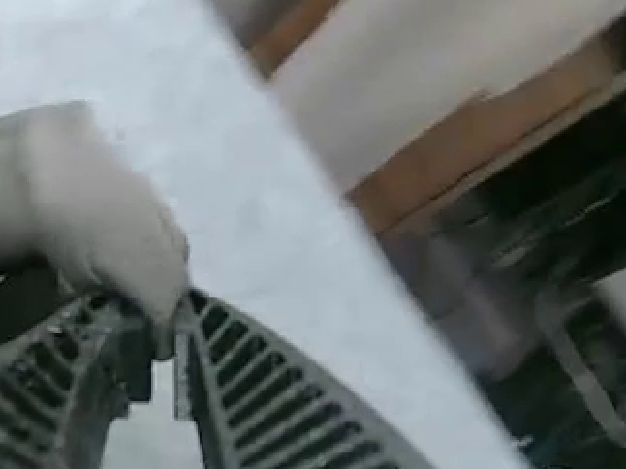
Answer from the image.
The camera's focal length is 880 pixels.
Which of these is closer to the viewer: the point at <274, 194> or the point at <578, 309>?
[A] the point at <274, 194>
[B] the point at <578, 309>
[A] the point at <274, 194>
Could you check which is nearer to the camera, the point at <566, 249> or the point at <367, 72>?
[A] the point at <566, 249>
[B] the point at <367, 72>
[B] the point at <367, 72>
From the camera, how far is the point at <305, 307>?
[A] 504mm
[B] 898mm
[A] 504mm
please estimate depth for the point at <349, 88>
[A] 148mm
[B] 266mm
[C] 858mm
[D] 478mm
[C] 858mm
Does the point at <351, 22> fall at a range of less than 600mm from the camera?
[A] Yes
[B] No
[B] No
